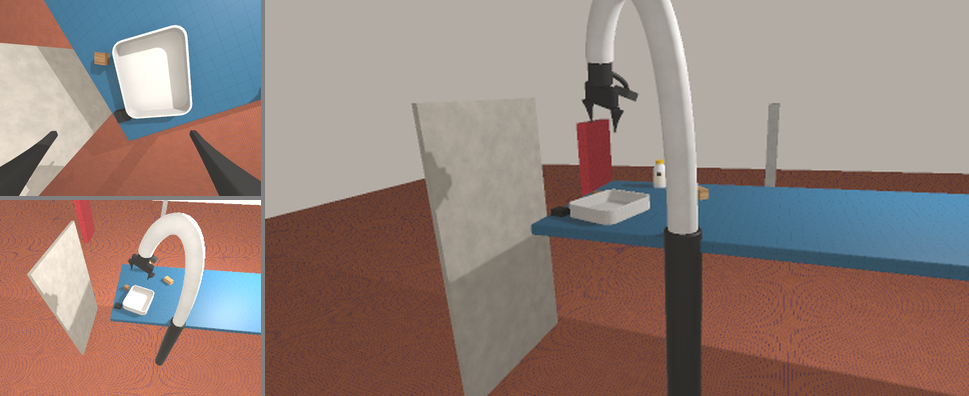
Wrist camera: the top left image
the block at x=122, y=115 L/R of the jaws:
left
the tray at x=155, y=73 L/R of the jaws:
right
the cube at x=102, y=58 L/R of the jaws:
left
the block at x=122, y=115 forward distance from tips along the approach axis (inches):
8.7
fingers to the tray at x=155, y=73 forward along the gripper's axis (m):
0.236
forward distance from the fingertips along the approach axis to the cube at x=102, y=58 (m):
0.246
